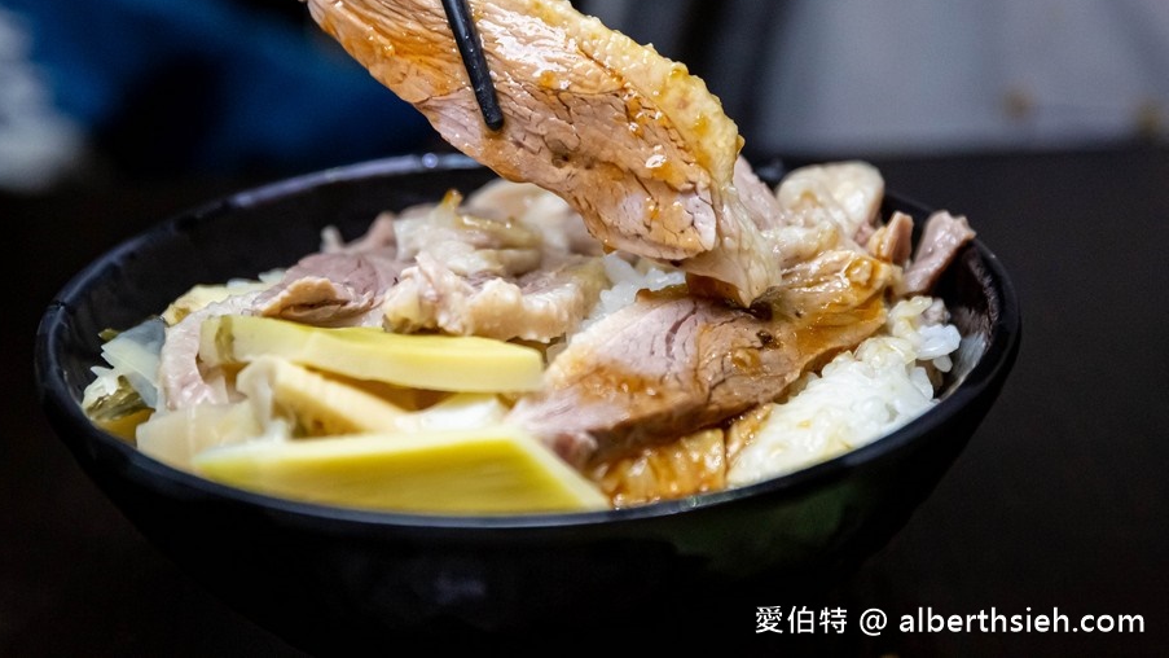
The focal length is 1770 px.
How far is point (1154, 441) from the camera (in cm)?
34.6
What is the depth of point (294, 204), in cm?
35.3
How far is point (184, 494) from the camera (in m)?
0.244
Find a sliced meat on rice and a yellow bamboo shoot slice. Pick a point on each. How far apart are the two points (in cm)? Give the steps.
Sliced meat on rice: at (556, 108), depth ≈ 28.4 cm
Yellow bamboo shoot slice: at (408, 473), depth ≈ 24.5 cm
Difference across the image ≈ 5.7 cm
Depth difference = 28.4 - 24.5 = 3.9 cm
Total distance = √(difference across the image² + depth difference²) = √(5.7² + 3.9²) = 6.9 cm
